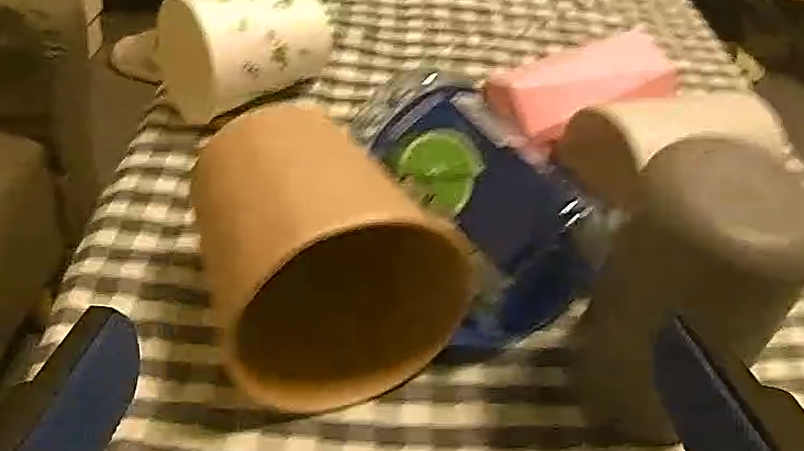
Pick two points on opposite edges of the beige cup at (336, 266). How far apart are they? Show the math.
Real span ≈ 11.4 cm
Endpoints: (297, 103), (368, 397)
Span in pixels = sqrt((368 - 297)^2 + (397 - 103)^2) = 302 px
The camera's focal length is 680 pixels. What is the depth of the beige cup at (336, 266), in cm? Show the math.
Distance from the camera = focal length * real span / span in pixels = 680 * 11.4 / 302 = 25.7 cm
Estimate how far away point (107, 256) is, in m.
0.277
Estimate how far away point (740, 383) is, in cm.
8.5
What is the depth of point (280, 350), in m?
0.240
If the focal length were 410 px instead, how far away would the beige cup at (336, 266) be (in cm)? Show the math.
Distance from the camera = focal length * real span / span in pixels = 410 * 11.4 / 302 = 15.5 cm
